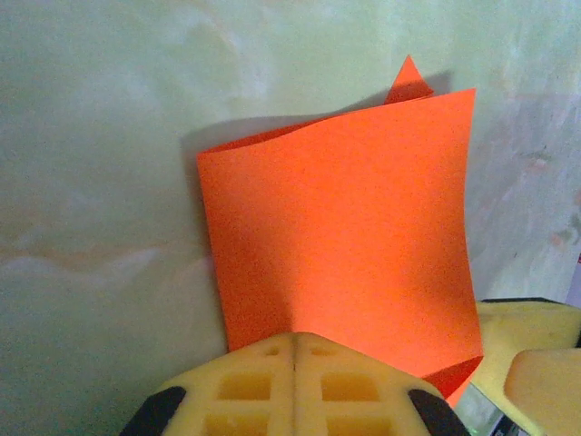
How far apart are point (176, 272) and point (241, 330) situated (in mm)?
22

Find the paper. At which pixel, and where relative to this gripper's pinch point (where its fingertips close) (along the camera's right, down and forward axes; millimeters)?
(345,228), offset (13, -27, -3)

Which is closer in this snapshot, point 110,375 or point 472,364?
point 110,375

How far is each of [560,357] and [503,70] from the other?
4.43 inches

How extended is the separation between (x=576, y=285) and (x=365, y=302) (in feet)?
2.00

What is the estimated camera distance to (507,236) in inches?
8.52

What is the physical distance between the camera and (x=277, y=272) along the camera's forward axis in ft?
0.26

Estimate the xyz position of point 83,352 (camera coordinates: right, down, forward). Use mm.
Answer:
(-34, 22, 58)

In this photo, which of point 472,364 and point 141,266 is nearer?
point 141,266

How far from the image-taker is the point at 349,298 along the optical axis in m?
0.10

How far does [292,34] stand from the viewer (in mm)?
71

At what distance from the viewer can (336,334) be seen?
101mm

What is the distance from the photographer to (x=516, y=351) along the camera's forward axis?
143 millimetres

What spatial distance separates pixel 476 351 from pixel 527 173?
0.417ft

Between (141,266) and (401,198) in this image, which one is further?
(401,198)

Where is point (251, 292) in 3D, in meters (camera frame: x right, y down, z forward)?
(-0.009, 0.016, 0.078)

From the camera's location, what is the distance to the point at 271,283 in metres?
0.08

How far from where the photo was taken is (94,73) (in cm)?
4.9
